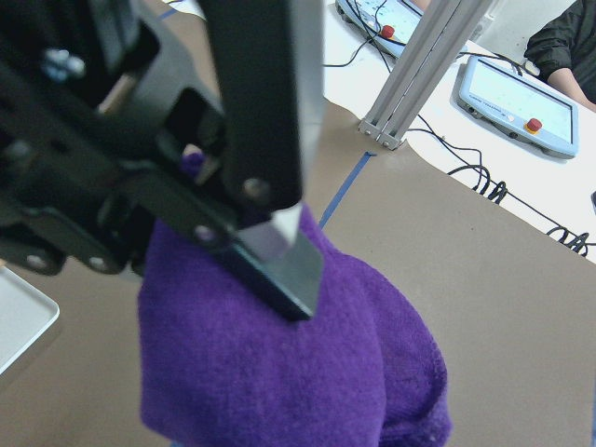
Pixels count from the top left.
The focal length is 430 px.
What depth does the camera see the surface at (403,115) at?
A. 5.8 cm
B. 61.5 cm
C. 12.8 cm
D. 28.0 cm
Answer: B.
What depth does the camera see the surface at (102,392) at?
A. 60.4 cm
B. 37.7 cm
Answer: B.
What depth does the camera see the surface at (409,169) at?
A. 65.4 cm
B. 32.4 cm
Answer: A.
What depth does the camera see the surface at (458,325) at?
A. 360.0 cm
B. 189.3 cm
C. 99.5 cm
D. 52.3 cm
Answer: D.
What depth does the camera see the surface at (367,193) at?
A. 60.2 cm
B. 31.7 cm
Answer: A.
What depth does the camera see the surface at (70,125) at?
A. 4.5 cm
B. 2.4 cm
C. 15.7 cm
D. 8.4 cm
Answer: D.
